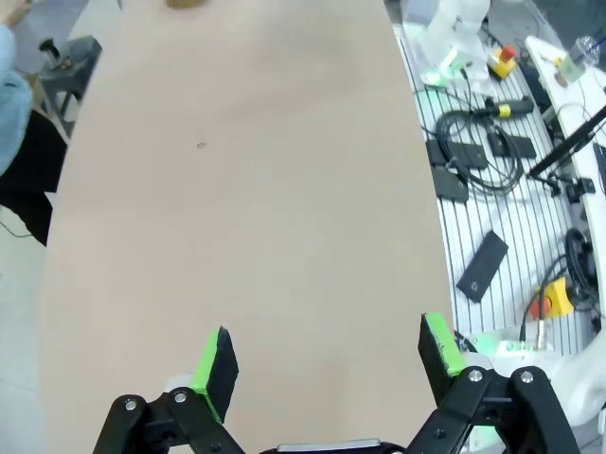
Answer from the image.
How far is the bare tan table @ x=247, y=189 from where the picture was taken?

0.471 metres

The slatted floor @ x=519, y=224 or the surface at x=377, y=249: which one is farther away from the camera?

The slatted floor @ x=519, y=224

What's the difference between how far the surface at x=81, y=96 is and how far the surface at x=247, y=442 is from the camera?

0.837 metres

Can you tell how far the surface at x=561, y=147 is from the camera?

0.507 metres

What's the camera depth reading for the surface at x=376, y=305?

0.439 metres

Can you estimate how far the bare tan table @ x=247, y=189 is from the slatted floor @ x=519, y=224?

0.603 metres

How far away from the viewer does the surface at x=359, y=124 sit?

0.524 metres

